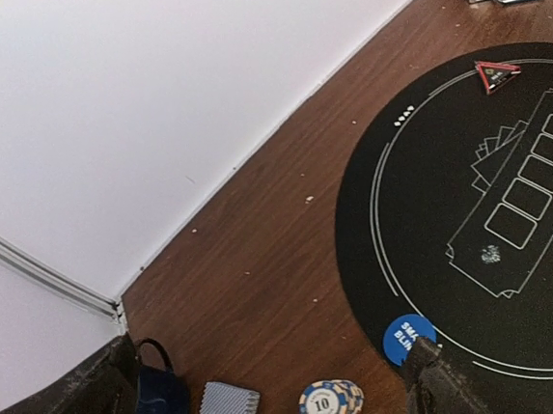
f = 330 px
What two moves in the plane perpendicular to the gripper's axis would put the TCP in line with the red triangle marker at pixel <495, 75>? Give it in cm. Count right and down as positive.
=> 30.1, -8.7
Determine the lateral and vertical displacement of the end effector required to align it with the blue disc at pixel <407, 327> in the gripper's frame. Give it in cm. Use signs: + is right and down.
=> 12.3, 13.0
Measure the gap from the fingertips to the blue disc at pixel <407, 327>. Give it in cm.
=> 21.7
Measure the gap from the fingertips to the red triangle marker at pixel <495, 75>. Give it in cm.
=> 44.6
